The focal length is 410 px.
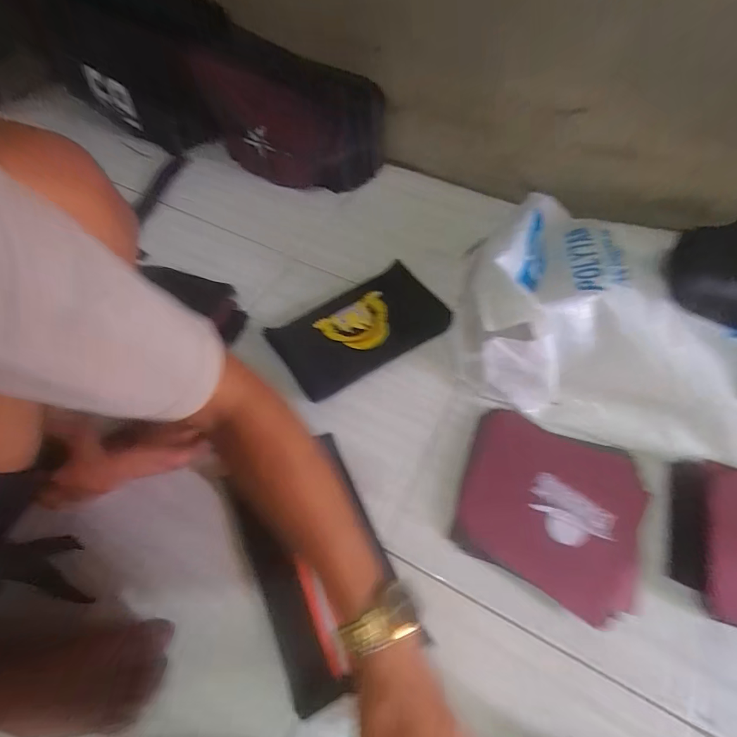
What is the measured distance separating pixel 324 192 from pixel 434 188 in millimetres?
271

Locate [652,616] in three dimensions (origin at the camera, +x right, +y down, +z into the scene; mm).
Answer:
(352, 307, 513)

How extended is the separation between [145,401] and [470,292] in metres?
0.644

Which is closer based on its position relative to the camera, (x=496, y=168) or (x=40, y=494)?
(x=40, y=494)

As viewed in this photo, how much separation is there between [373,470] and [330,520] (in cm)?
29.5

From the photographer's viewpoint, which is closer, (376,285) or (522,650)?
(522,650)

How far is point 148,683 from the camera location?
465mm

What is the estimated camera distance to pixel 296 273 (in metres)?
0.853

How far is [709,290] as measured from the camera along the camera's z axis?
1.864ft

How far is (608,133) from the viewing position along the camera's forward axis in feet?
2.703

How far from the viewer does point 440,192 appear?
997 millimetres

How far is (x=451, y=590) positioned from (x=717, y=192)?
817mm

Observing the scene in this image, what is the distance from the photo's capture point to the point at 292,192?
1022 mm

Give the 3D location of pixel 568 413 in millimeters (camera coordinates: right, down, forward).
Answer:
(316, 71, 654)

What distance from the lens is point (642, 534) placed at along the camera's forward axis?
55.5 cm

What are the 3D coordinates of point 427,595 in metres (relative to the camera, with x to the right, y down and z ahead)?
(0.077, 0.295, 0.539)

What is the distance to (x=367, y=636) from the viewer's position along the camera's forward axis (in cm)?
29.2

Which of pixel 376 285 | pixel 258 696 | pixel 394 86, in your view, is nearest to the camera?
pixel 258 696

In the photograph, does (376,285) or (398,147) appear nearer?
(376,285)

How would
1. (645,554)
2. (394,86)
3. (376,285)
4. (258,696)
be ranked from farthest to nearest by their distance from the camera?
1. (394,86)
2. (376,285)
3. (645,554)
4. (258,696)

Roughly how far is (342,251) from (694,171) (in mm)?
676

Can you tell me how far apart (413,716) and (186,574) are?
0.381 metres

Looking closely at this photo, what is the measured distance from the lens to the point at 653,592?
52.5 cm
